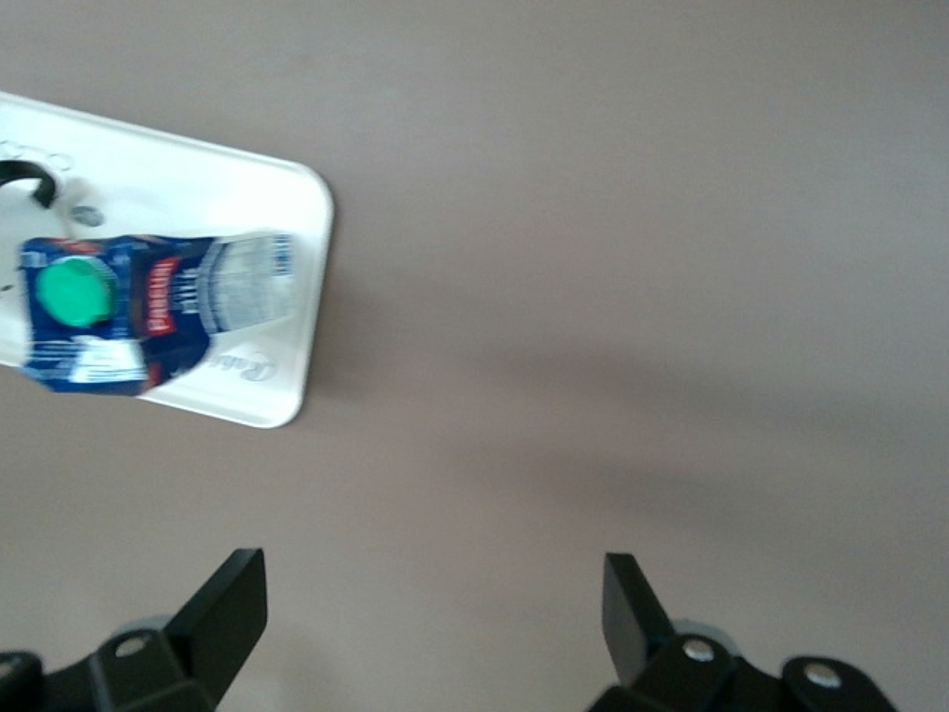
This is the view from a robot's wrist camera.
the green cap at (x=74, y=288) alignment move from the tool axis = Left by 18.1cm, up by 8.0cm
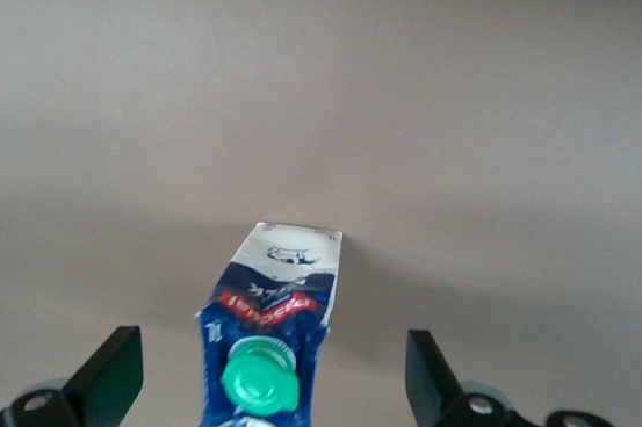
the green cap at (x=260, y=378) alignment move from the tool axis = Left by 1.0cm, down by 3.1cm
